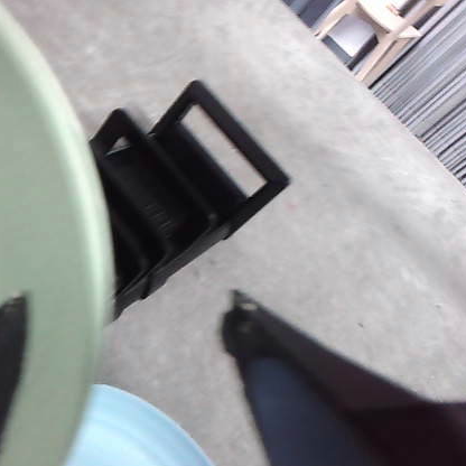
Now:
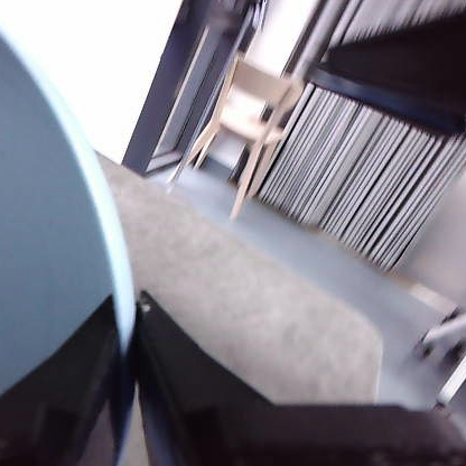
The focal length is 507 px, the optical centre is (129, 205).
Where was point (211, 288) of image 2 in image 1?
[376, 160]
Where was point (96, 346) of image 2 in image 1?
on the gripper
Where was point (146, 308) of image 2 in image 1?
on the gripper
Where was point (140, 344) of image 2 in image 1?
on the gripper
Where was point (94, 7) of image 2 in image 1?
out of view
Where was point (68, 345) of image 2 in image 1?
on the gripper
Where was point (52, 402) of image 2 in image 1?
on the gripper
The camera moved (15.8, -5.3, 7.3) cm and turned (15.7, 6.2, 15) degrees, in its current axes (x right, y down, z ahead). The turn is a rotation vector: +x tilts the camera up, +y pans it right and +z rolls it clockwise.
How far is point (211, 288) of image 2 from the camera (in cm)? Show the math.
Match in image 1: (376, 160)
Lens distortion: small
With the camera's turn undone = (376, 160) rotated by (-15.7, -6.2, -15) degrees = (310, 244)
Parallax in x = 310 - 211 = 99 px
Pixels from centre = 310 - 129 = 181 px
Depth = (focal length · move right - pixels from centre · move ahead) / parallax = (507 · 15.8 - 181 · 7.3) / 99 = (8010.6 - 1321.3) / 99 = 6689.3 / 99 = 67.6 cm
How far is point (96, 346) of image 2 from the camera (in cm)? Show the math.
Match in image 1: it moves with the camera, so can't triangulate
Depth ≈ 9.9 cm
